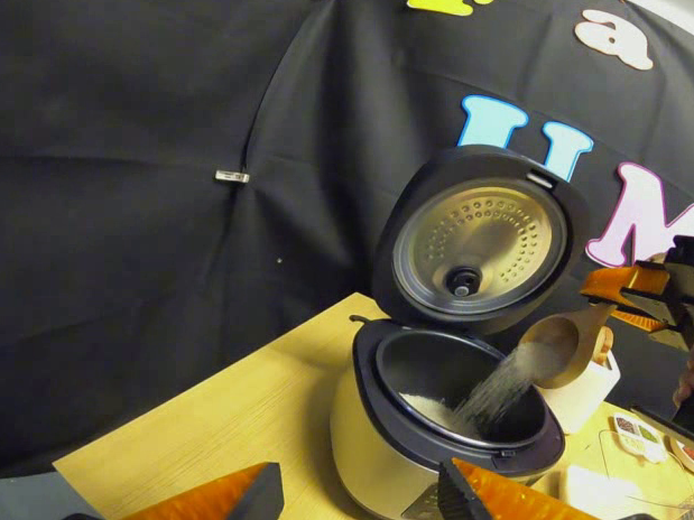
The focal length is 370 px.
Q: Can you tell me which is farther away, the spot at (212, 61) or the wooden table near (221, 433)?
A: The spot at (212, 61).
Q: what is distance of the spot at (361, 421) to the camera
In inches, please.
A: About 11.0 inches.
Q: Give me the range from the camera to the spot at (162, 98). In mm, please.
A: About 614 millimetres.
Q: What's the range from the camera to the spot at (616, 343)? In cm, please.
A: About 66.1 centimetres.
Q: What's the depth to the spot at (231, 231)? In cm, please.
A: About 92.8 centimetres.
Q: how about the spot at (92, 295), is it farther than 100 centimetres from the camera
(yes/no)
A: No.
